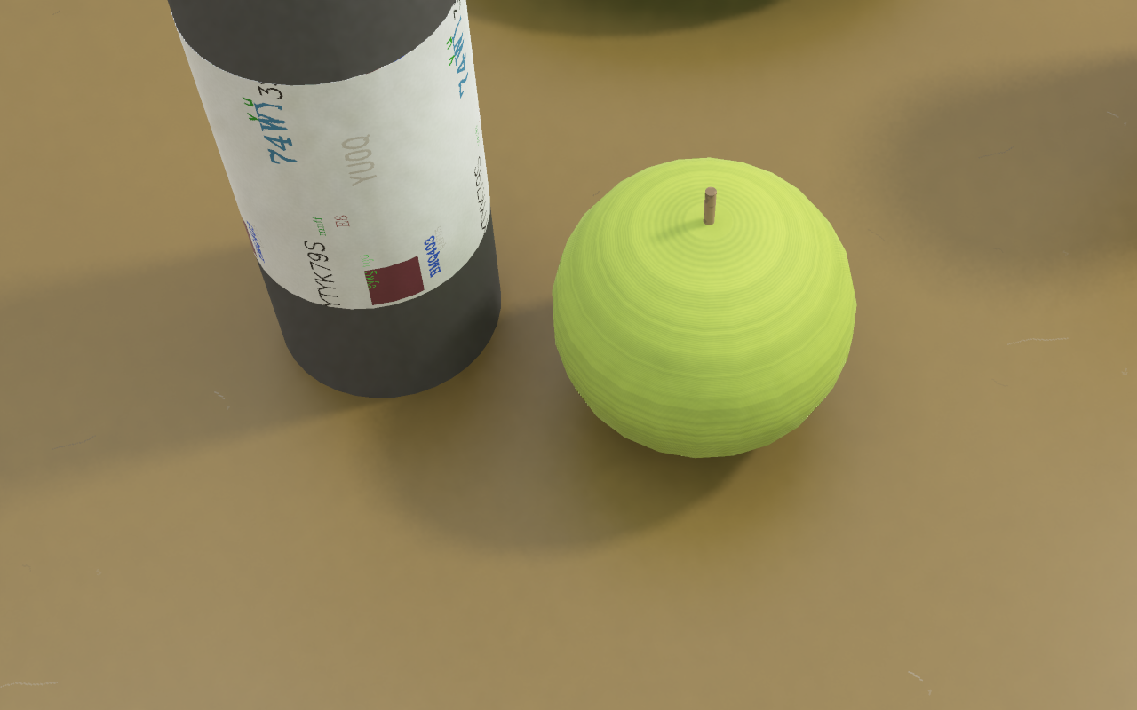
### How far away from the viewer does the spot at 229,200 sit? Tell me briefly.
The spot at 229,200 sits 16.6 in from the camera.

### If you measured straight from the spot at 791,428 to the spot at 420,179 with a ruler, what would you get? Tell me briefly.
Between the spot at 791,428 and the spot at 420,179, the distance is 4.1 in.

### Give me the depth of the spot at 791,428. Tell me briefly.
The spot at 791,428 is at a depth of 13.6 in.

